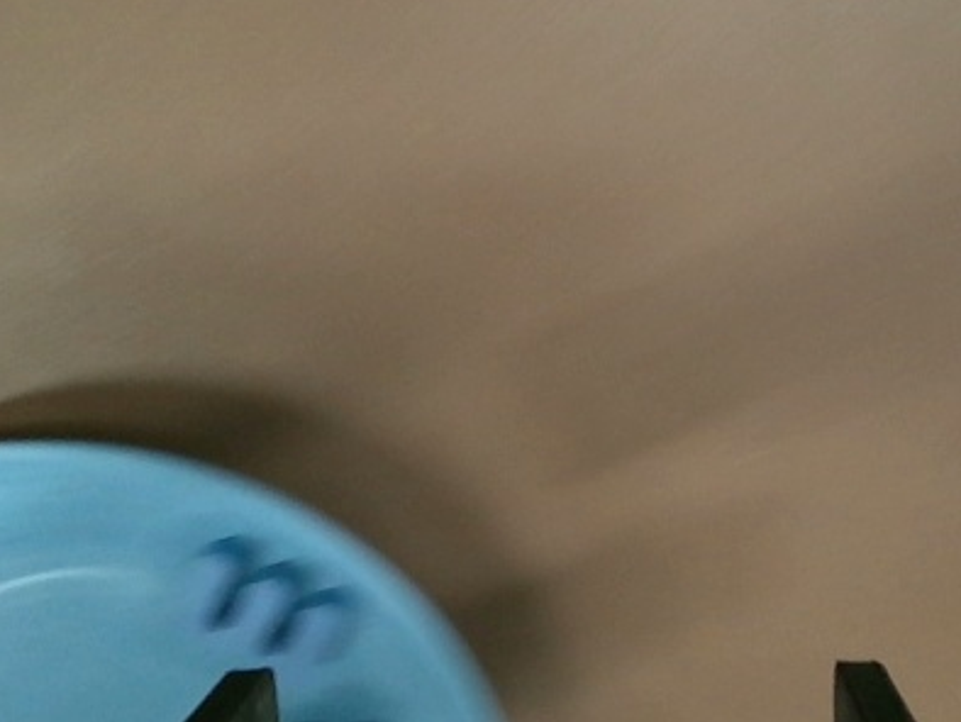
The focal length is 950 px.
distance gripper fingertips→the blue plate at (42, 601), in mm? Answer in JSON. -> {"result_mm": 139}
